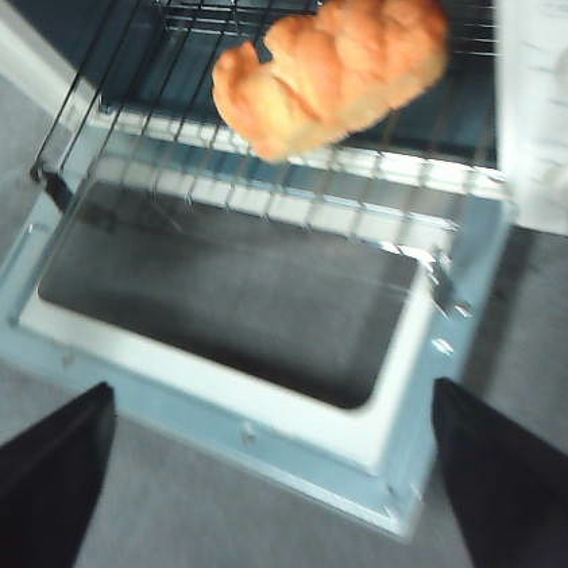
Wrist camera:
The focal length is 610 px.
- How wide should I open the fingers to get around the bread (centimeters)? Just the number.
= 5.5
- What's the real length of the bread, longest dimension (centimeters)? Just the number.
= 10.4
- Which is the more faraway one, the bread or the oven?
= oven
